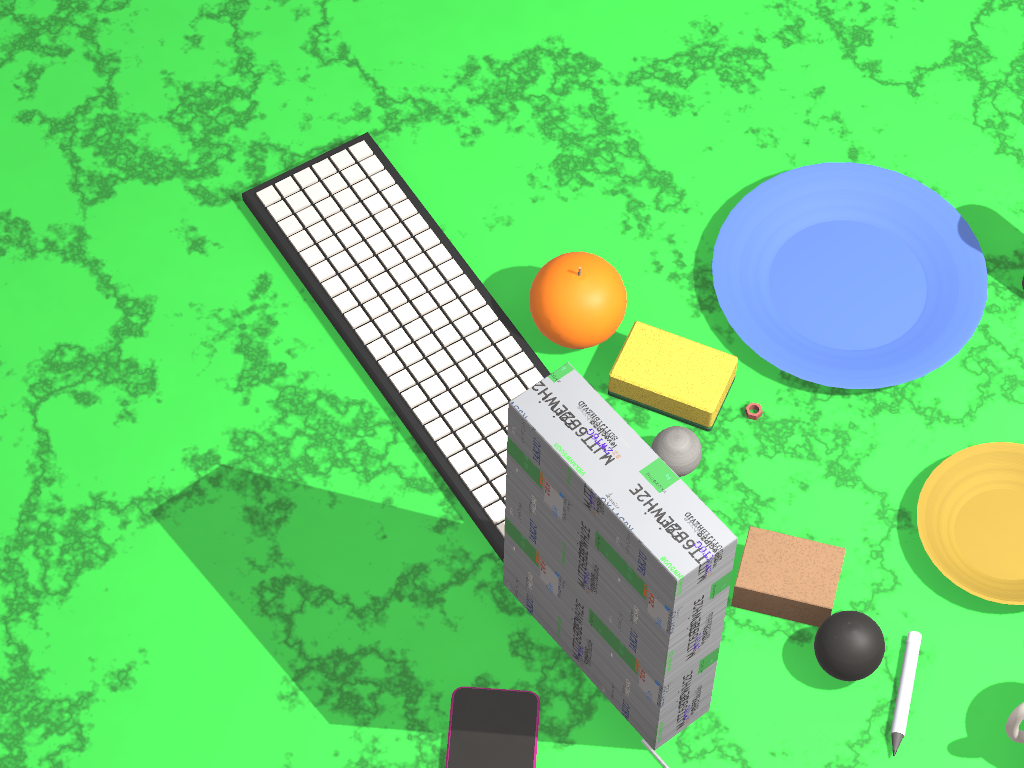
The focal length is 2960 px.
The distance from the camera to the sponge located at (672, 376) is 2.5 m.
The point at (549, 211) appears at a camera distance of 2.6 m.
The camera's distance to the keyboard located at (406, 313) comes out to 2.5 m.
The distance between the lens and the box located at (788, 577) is 2.4 m.
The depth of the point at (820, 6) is 2.8 m.
